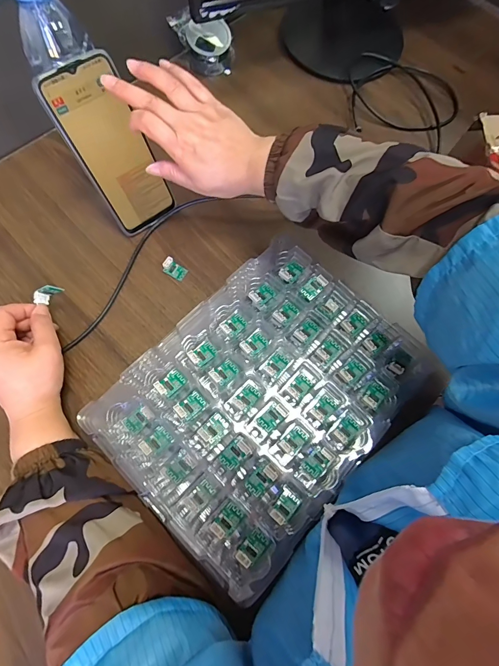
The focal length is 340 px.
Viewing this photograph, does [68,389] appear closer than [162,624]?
No

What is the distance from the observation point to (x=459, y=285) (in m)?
0.24

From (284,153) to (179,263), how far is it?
179 millimetres

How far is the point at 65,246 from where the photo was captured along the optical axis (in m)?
0.41

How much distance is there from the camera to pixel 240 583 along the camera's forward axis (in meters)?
0.27

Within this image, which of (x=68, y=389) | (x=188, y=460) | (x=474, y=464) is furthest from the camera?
(x=68, y=389)

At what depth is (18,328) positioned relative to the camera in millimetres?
333

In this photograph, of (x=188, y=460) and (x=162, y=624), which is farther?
(x=188, y=460)

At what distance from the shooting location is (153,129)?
1.006 ft

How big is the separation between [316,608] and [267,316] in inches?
9.39

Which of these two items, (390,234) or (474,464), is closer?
(474,464)

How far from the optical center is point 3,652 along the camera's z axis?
0.28 m

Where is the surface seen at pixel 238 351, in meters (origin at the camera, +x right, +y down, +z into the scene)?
(-0.011, 0.019, 0.337)

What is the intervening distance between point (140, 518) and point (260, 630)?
126 mm

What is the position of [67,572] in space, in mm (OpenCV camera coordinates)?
(-131, 172, 241)

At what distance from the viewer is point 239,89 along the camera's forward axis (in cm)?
49.7

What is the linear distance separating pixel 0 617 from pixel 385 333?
0.43m

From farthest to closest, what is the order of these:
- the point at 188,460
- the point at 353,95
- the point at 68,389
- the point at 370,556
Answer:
the point at 353,95, the point at 68,389, the point at 188,460, the point at 370,556

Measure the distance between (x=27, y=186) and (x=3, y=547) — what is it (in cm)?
40.3

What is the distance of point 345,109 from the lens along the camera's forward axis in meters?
0.50

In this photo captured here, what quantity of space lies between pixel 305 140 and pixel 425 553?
11.77 inches

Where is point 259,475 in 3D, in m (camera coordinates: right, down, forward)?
(0.009, 0.127, 0.299)

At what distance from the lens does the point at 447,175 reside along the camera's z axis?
26.1 cm
